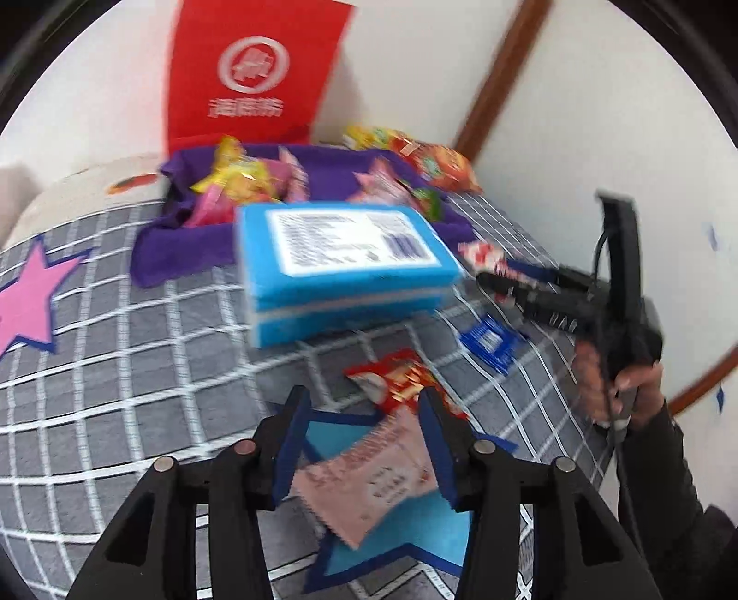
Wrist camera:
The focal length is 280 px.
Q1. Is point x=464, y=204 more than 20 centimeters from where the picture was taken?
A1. yes

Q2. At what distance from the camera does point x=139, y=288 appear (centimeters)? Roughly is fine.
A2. 17 centimeters

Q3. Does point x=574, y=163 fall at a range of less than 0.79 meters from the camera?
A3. yes

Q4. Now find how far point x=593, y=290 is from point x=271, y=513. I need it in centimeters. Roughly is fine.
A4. 29 centimeters

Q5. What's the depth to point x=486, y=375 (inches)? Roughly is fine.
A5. 9 inches

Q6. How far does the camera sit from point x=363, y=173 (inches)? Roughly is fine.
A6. 15 inches

